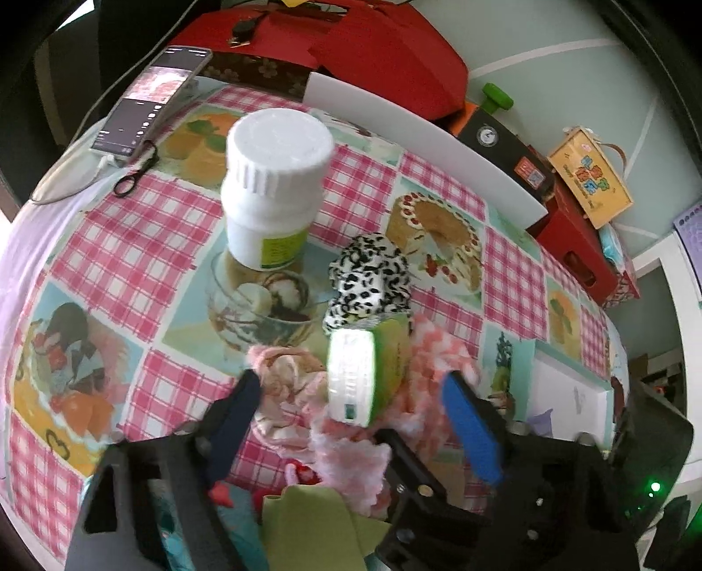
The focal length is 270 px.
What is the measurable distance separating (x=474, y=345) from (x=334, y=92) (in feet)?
1.139

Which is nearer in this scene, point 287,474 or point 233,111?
point 287,474

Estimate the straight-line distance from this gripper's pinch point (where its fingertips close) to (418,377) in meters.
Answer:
0.043

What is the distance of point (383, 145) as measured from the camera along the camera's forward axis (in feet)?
0.888

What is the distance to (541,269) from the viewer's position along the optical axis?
30.4cm

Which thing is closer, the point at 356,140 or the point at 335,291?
the point at 335,291

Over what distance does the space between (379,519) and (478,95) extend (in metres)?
0.712

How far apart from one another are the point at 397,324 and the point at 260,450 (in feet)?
0.370

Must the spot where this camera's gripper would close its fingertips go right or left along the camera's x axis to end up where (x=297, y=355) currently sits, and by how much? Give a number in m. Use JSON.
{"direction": "left", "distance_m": 0.031}

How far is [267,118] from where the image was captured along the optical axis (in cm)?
10.1

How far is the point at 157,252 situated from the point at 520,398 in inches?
12.48

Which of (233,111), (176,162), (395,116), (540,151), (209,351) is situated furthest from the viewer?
(540,151)

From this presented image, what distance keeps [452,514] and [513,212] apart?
0.409m

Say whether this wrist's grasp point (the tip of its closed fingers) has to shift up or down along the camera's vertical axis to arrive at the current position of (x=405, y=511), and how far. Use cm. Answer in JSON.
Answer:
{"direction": "down", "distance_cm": 5.0}

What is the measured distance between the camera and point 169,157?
0.598 ft

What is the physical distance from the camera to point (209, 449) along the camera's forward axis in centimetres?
6.5

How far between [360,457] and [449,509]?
51 mm

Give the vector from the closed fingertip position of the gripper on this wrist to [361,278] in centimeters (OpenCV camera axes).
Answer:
(0.8, -4.9, 3.4)

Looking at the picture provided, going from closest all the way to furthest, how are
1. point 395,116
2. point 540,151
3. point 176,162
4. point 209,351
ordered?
point 209,351, point 176,162, point 395,116, point 540,151

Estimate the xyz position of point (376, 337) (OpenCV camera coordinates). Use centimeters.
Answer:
(1.1, 1.5, 11.5)

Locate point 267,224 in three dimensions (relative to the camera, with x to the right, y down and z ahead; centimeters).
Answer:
(-4.1, -3.9, 12.7)

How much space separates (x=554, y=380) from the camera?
24.3 cm

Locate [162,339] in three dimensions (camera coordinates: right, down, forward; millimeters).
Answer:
(-121, 24, 143)

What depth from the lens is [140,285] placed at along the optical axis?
0.146m

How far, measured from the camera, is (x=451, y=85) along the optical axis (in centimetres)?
26.2

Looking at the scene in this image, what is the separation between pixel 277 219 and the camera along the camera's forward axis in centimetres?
12.5
